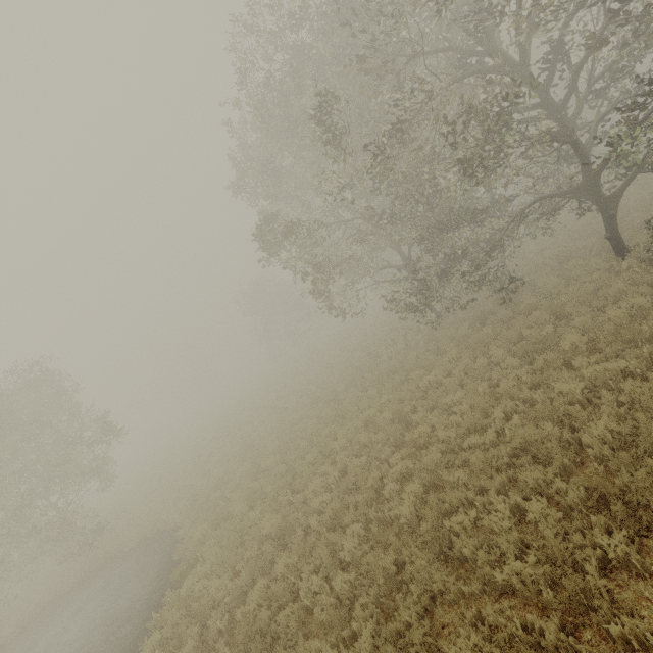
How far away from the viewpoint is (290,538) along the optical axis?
8.69 metres

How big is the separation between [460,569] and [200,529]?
9.76 m

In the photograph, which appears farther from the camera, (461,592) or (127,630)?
(127,630)

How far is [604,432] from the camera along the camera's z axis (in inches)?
230

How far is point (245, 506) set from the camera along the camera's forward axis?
39.7 feet

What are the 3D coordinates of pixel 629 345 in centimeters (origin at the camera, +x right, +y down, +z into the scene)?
(724, 45, 782)

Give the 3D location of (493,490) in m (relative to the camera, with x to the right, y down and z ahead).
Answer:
(3.23, 3.17, 6.31)

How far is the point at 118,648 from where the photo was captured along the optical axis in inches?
369

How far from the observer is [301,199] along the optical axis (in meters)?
19.6

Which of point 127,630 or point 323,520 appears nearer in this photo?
point 323,520

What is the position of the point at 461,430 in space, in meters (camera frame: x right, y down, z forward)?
(3.36, 2.57, 8.11)

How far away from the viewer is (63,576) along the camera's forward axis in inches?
655

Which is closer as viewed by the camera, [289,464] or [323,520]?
[323,520]

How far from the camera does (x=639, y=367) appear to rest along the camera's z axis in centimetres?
700

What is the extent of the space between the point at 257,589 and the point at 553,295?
13.6 meters

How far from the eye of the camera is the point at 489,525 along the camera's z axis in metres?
6.02

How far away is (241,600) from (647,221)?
15.6m

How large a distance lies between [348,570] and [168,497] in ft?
55.6

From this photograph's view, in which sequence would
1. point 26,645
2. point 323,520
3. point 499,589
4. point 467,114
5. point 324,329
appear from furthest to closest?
point 324,329, point 26,645, point 467,114, point 323,520, point 499,589

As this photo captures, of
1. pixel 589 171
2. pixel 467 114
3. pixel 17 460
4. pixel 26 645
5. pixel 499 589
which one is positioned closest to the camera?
pixel 499 589

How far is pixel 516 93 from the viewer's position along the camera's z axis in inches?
309

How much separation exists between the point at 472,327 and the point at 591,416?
9518 millimetres
